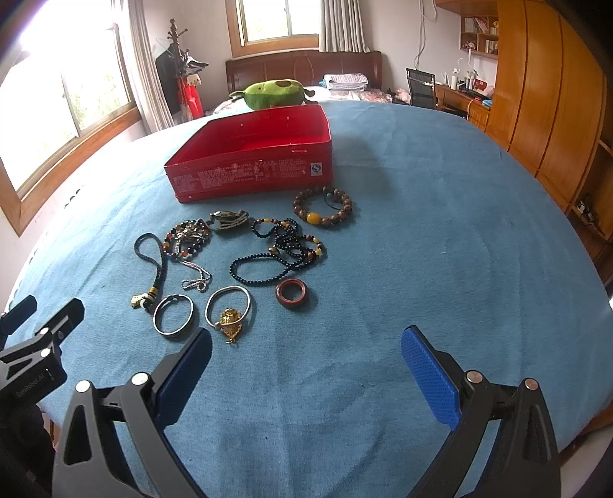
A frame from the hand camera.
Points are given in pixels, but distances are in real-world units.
The straight-line distance between pixel (277, 71) and pixel (225, 100) is 71.8 centimetres.
From pixel (299, 174) to pixel (267, 73) it is 272.9 centimetres.
Comparing pixel (353, 176) with pixel (185, 258), the nearer to the camera is pixel (185, 258).
The distance from the camera to pixel (390, 452) is 12.1 centimetres.
Of the pair pixel (225, 100) and pixel (299, 174), the one farther out is pixel (225, 100).
Pixel (267, 73) appears at a camera distance of 205.5 centimetres.
